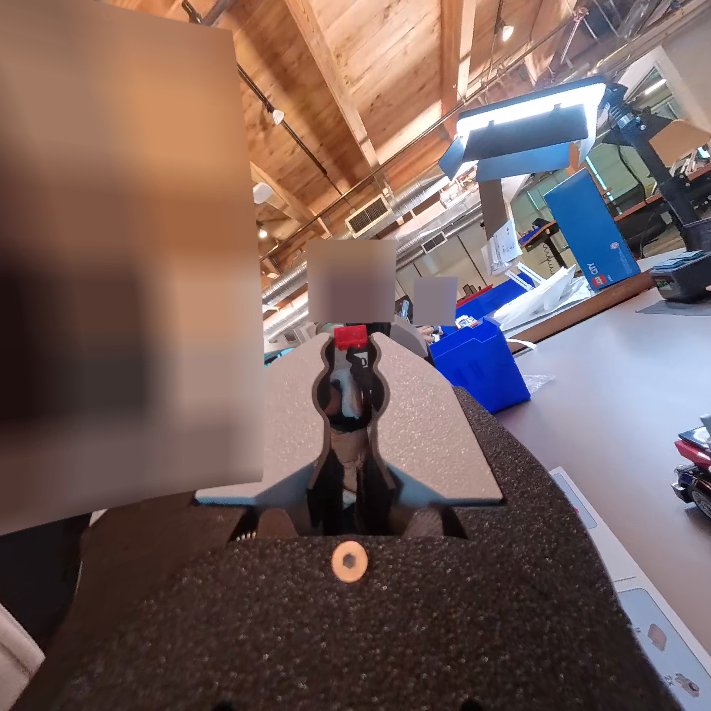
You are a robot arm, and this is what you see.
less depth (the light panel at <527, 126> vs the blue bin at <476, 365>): blue bin
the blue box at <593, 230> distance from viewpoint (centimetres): 57.4
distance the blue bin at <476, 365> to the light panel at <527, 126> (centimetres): 58.5
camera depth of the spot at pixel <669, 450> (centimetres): 19.7
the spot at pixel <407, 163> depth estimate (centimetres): 490.8
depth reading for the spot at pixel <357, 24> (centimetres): 263.1
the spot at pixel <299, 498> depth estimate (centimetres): 7.0
